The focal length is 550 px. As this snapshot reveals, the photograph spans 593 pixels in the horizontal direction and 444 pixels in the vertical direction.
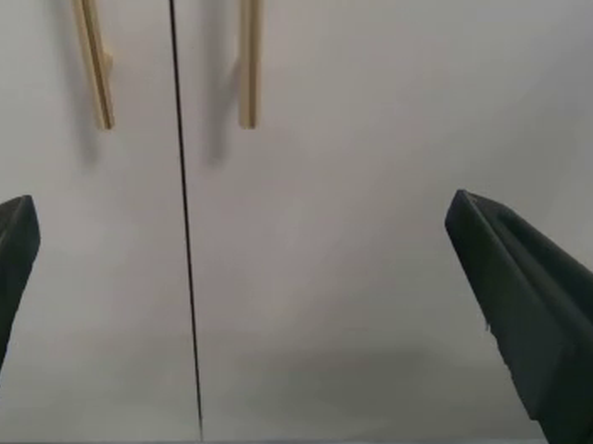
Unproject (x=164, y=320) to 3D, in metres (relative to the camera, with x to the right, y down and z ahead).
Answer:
(-0.111, 0.082, 0.444)

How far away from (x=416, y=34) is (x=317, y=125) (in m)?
0.071

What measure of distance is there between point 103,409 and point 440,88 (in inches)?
17.39

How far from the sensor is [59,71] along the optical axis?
278 millimetres

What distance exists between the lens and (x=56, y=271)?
383 mm

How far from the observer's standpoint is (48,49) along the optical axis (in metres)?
0.269

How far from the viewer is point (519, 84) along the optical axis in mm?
333

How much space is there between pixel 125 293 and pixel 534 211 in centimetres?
30.3

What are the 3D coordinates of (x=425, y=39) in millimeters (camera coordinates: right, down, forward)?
(66, -96, 303)

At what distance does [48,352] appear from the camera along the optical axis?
1.486 ft

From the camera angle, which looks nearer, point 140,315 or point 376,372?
point 140,315

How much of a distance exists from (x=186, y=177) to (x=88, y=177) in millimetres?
62

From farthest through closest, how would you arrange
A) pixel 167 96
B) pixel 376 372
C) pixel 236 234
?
pixel 376 372 > pixel 236 234 > pixel 167 96

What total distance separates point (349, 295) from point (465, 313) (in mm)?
111

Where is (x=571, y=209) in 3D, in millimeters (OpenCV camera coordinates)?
(189, -9, 416)

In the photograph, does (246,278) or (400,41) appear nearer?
(400,41)

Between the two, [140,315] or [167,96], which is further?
[140,315]

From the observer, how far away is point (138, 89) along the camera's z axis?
11.59 inches

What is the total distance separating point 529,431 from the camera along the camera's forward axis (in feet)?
2.292

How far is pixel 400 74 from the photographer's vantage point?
1.033 ft

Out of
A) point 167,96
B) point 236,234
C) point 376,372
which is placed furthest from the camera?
point 376,372

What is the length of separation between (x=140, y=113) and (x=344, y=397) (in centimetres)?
39.3

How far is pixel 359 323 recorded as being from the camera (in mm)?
484
